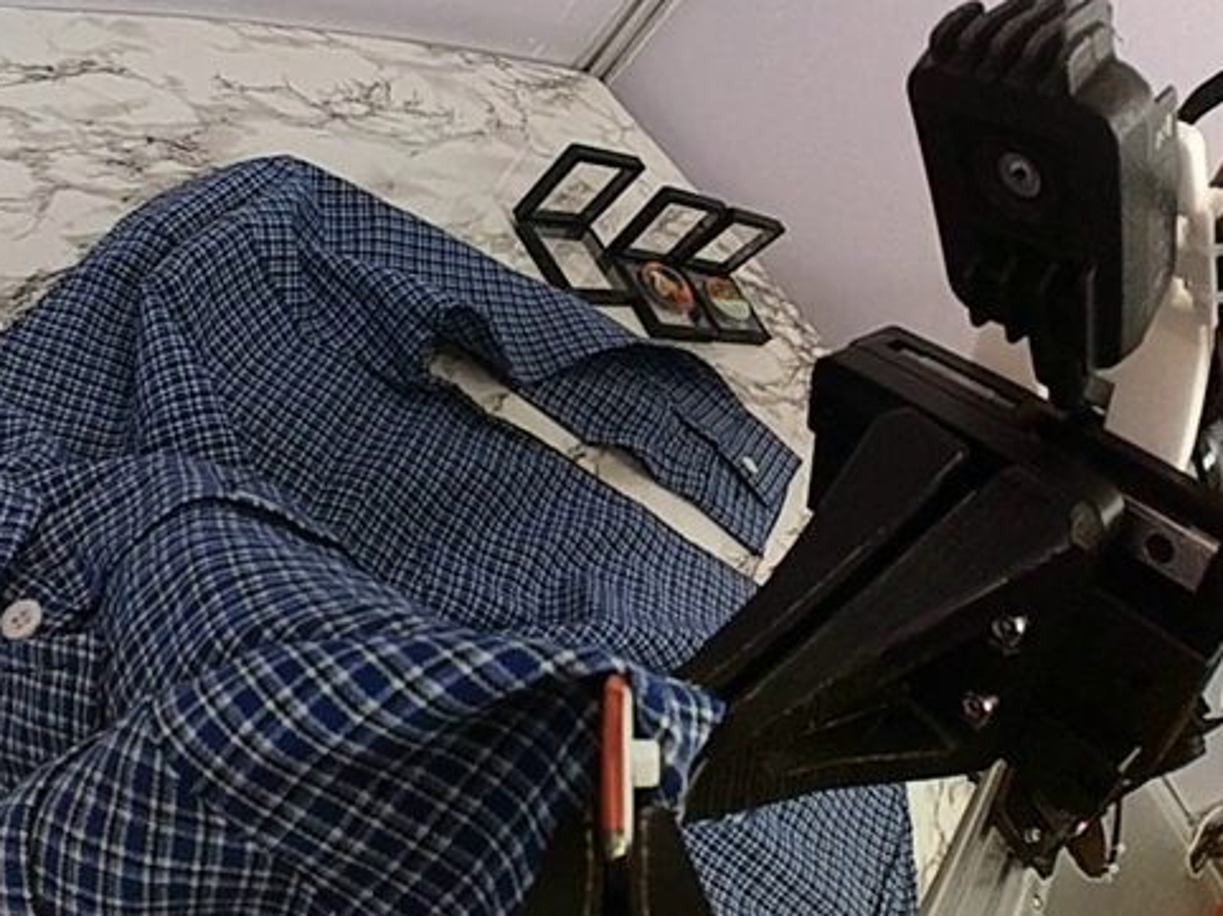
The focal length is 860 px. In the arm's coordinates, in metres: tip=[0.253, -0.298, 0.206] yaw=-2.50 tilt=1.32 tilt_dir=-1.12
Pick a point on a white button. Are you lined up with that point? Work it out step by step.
White button: at (21, 617)
Spot straight below the gripper: (472, 900)
Gap right in the image ≈ -0.089 m
Gap up in the image ≈ 0.060 m
Image right, in the arm's axes = (cos(yaw), sin(yaw)) = (cos(-2.50), sin(-2.50)) = (-0.801, -0.598)
Image up, in the arm's axes = (-sin(yaw), cos(yaw)) = (0.598, -0.801)
Move = gap right * image right + gap up * image up = -0.089 * (-0.801, -0.598) + 0.060 * (0.598, -0.801) = (0.107, 0.005) m
Target = tip + move = (0.253, -0.298) + (0.107, 0.005) = (0.360, -0.293) m
Length of the move = sqrt(0.107^2 + 0.005^2) = 0.107 m
Lined up (within 0.02 m)? 0.107 >= 0.02, so no
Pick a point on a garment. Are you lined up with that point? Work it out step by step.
Garment: at (105, 562)
Spot straight below the gripper: (472, 900)
Gap right in the image ≈ -0.073 m
Gap up in the image ≈ 0.077 m
Image right, in the arm's axes = (cos(yaw), sin(yaw)) = (cos(-2.50), sin(-2.50)) = (-0.801, -0.598)
Image up, in the arm's axes = (-sin(yaw), cos(yaw)) = (0.598, -0.801)
Move = gap right * image right + gap up * image up = -0.073 * (-0.801, -0.598) + 0.077 * (0.598, -0.801) = (0.105, -0.018) m
Target = tip + move = (0.253, -0.298) + (0.105, -0.018) = (0.358, -0.316) m
Length of the move = sqrt(0.105^2 + (-0.018)^2) = 0.107 m
Lined up (within 0.02 m)? 0.107 >= 0.02, so no
